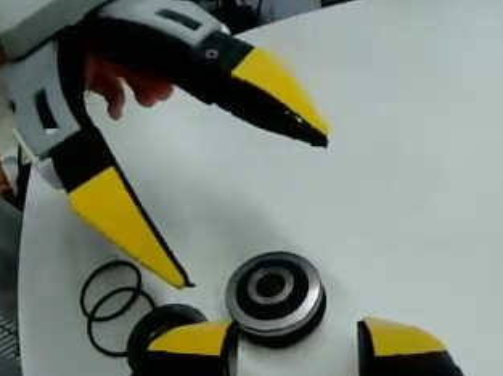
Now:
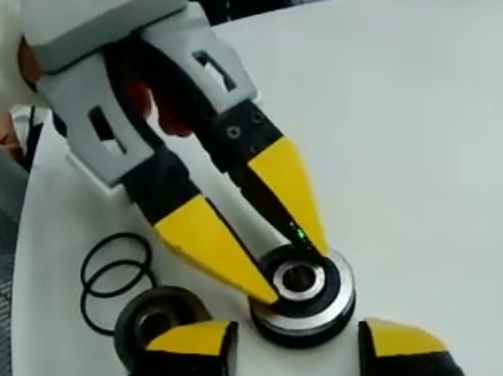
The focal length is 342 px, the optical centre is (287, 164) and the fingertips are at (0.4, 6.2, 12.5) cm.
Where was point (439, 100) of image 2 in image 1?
[406, 101]
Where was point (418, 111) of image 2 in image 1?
[386, 115]
